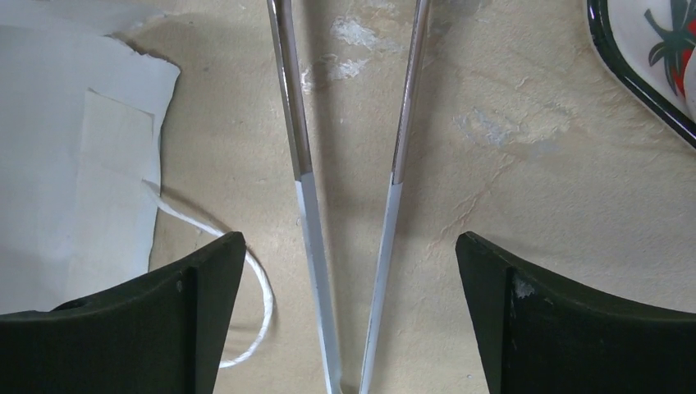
(1) Of the spot at pixel column 451, row 350 and the spot at pixel column 364, row 46, is the latter farther from the camera?
Solution: No.
(2) How far away from the viewer does the table at column 510, row 164 sit?
Solution: Approx. 15.7 centimeters.
(3) How far is the table at column 510, row 164 from the spot at pixel column 155, row 162?
Solution: Approx. 18.7 centimeters.
(4) Say which is nearer to the lens: the spot at pixel column 43, row 226 or the spot at pixel column 492, row 62.
Solution: The spot at pixel column 492, row 62.
(5) Distance from the spot at pixel column 451, row 350 to the spot at pixel column 557, row 20?
Solution: Approx. 16.2 centimeters.
(6) is the camera less than 6 centimeters away from the spot at pixel column 557, row 20
Solution: No.
